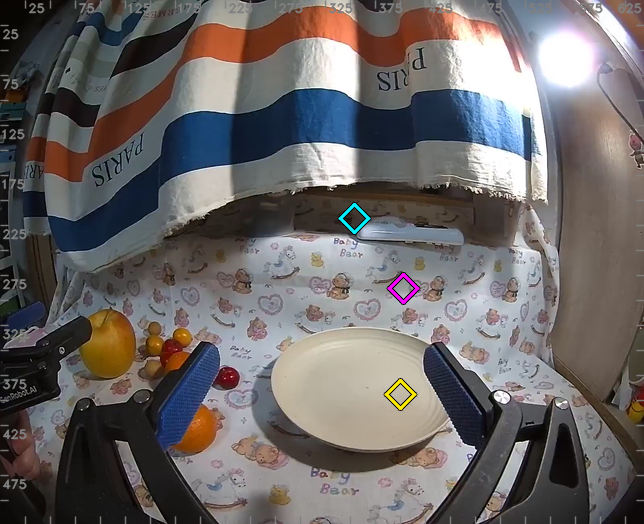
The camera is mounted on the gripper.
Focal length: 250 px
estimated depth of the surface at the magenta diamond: 31.7cm
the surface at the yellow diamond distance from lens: 22.8cm
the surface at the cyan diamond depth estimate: 40.1cm
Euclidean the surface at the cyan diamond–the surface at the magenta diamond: 15.0cm
